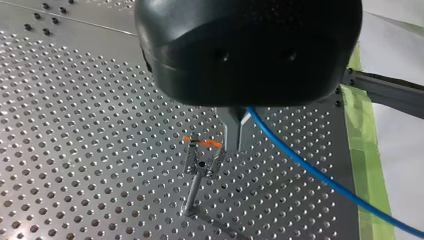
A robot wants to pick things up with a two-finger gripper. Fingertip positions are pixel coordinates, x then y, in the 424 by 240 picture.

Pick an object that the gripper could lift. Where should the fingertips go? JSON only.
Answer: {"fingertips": [[170, 153], [234, 161]]}

